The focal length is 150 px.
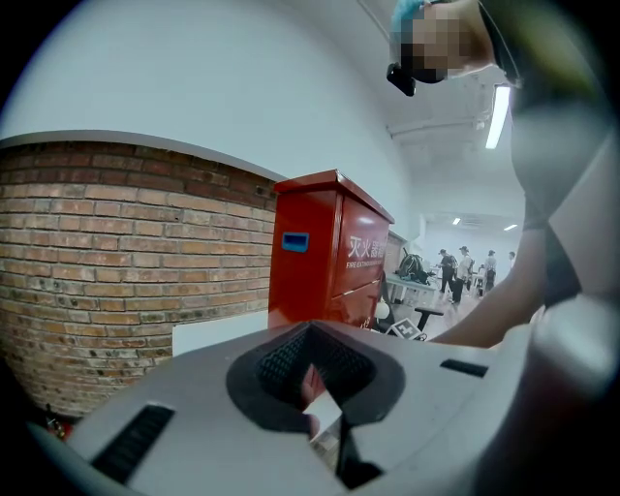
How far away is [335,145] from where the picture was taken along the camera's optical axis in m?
0.817

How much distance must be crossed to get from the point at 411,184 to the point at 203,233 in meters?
3.793

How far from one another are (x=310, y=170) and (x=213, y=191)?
474 millimetres

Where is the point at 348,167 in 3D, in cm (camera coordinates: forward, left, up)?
(94.3, -28.2, 58.4)

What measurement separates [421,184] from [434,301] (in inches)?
106.52

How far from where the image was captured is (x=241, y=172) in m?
0.587

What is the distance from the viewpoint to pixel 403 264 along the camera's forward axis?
2.286 metres

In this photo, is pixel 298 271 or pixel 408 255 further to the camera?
pixel 408 255

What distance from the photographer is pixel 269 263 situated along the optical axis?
2.488ft

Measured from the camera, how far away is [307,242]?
0.273 meters

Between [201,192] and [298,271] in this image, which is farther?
[201,192]

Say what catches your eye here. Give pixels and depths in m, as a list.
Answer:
- box [325,246]: 0.252 m

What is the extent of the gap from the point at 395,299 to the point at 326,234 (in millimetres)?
3702

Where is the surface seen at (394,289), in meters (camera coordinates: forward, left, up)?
(3.003, -1.967, -0.921)

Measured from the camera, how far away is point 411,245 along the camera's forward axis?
291.2 cm

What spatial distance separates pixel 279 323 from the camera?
13.18 inches

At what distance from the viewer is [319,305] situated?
258 mm

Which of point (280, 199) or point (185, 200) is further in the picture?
point (185, 200)
